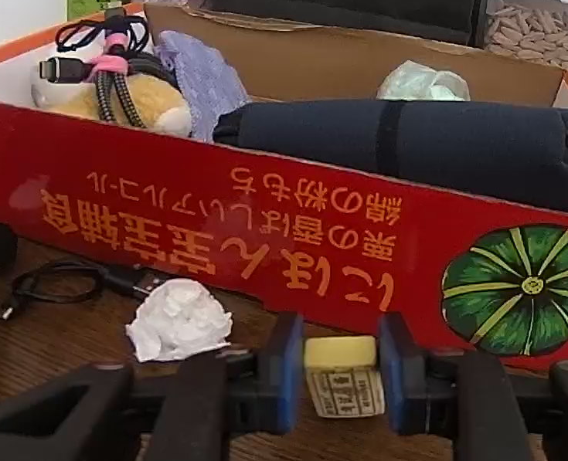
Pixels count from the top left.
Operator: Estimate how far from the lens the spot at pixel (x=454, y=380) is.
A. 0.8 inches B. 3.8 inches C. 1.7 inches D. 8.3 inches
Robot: B. 3.8 inches
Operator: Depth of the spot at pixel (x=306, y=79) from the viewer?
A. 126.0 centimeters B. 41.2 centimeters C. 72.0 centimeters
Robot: B. 41.2 centimeters
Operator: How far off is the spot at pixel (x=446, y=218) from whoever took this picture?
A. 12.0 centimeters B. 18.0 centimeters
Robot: B. 18.0 centimeters
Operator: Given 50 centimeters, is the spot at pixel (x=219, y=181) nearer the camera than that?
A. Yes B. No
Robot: A. Yes
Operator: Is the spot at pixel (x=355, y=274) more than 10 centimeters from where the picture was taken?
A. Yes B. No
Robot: A. Yes
